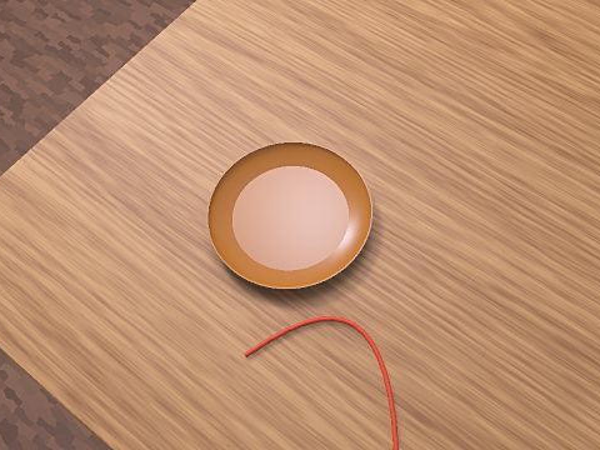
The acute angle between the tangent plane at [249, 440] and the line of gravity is 90°.
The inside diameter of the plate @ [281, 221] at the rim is 14.0 centimetres.
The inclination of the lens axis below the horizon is 64°.
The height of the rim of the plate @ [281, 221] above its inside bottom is 1.0 centimetres.
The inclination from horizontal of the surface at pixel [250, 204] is 0°.
